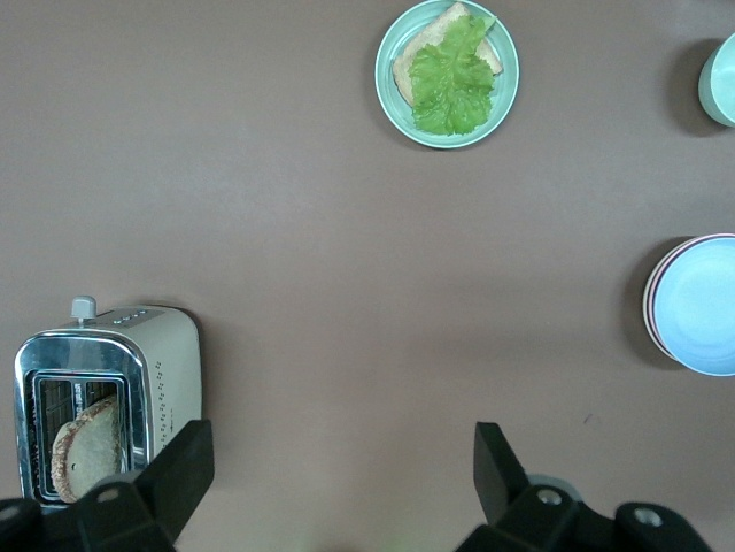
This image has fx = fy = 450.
Question: Camera distance of the spot at pixel (276, 469), in m?
Answer: 0.698 m

Question: What's the distance between the blue plate located at (703, 307) and the spot at pixel (456, 45), in m?
Answer: 0.522 m

Question: I'd like the distance from the camera to the blue plate located at (703, 307). In m, please.
Answer: 0.654 m

Question: Next, the distance between the spot at pixel (673, 332) and the spot at pixel (377, 40). In m, please.
Answer: 0.603 m

Question: Can you estimate how far the spot at pixel (276, 469) is from the spot at pixel (538, 87), in m?
Answer: 0.694 m

Question: need distance the spot at pixel (411, 205) to the spot at pixel (128, 135)
In m, please.
Answer: 0.419 m

Question: From where this photo was taken, how far away is the spot at pixel (128, 135), in m?
Answer: 0.631 m

Question: What's the depth to the spot at pixel (538, 87), in m?
Answer: 0.631 m

